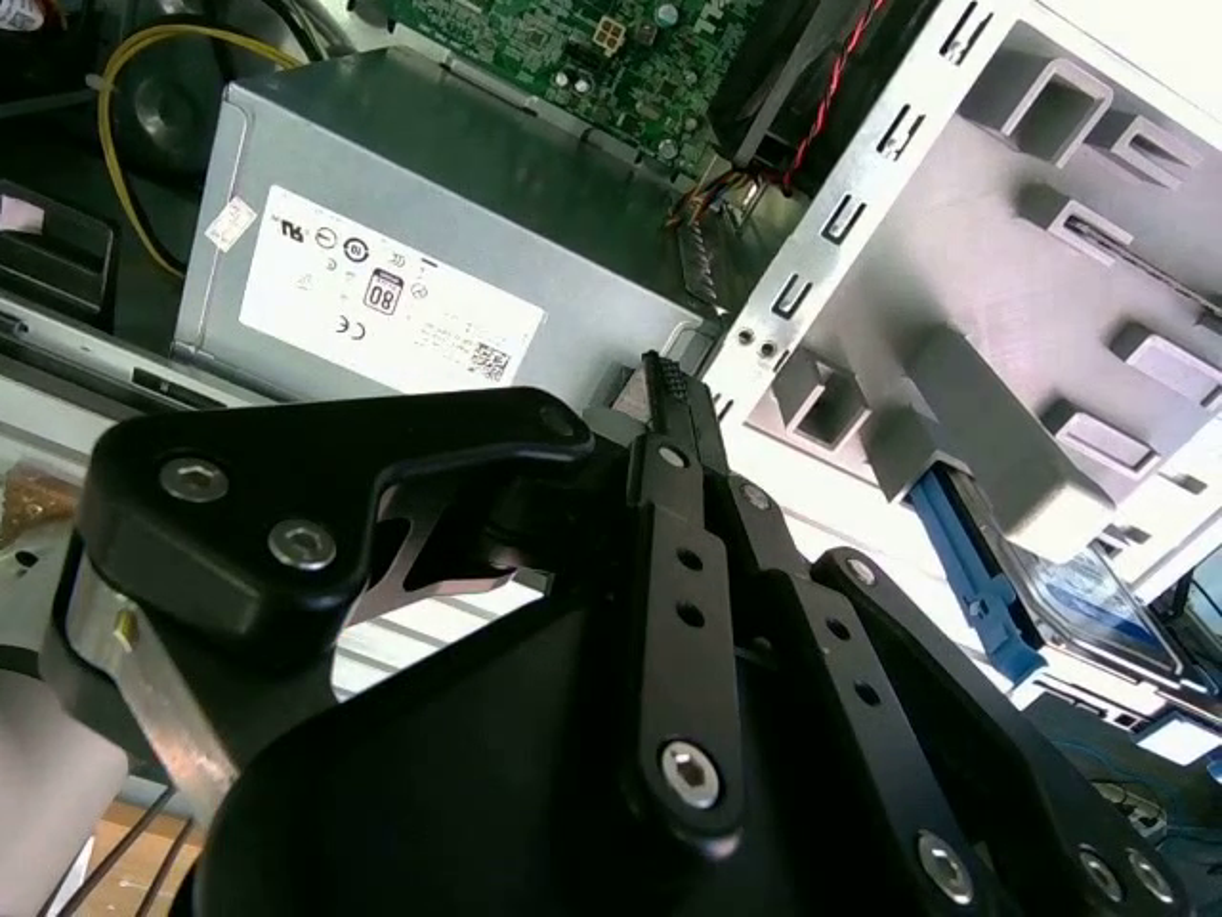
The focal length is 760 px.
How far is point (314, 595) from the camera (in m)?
0.070
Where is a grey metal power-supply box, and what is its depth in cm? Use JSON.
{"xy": [405, 237], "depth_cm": 19.9}
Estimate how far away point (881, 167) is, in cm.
17.1
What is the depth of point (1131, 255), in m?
0.336
